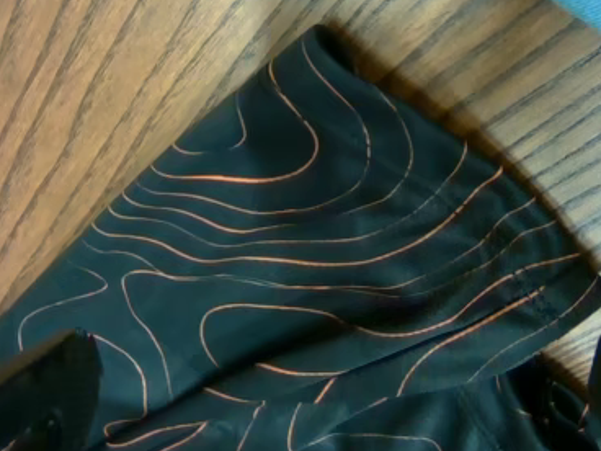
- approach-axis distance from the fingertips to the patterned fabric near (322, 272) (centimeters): 6.5
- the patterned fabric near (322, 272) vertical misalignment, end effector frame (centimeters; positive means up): -2.9
